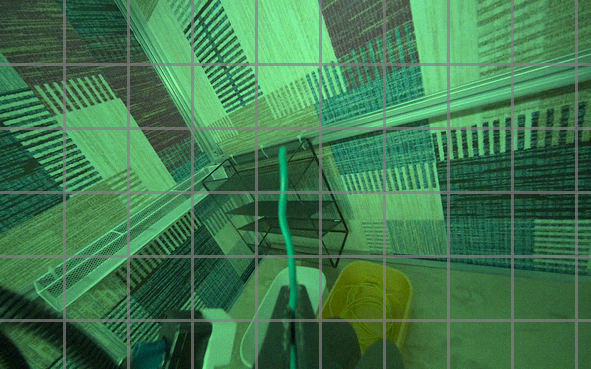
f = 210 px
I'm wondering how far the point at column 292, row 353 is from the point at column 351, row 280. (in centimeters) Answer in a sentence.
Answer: The straight-line distance between the point at column 351, row 280 and the point at column 292, row 353 is 52.5 cm.
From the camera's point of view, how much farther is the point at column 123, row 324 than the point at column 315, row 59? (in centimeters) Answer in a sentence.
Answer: Behind the point at column 315, row 59, at a greater camera distance, sits the point at column 123, row 324, by 9.5 cm.
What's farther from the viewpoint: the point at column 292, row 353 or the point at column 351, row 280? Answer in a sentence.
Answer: Given the point at column 292, row 353 and the point at column 351, row 280, the farther one from the lens is the point at column 351, row 280.
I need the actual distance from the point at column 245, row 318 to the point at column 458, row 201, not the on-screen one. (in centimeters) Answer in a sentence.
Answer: The distance separating the point at column 245, row 318 and the point at column 458, row 201 is roughly 63.1 cm.
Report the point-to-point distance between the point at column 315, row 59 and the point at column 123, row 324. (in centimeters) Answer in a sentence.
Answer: The distance separating the point at column 315, row 59 and the point at column 123, row 324 is roughly 75.0 cm.
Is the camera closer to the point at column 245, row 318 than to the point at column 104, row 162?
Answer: no
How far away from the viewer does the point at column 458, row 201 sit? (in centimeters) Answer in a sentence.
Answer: In camera coordinates, the point at column 458, row 201 has a depth of 45.0 cm.
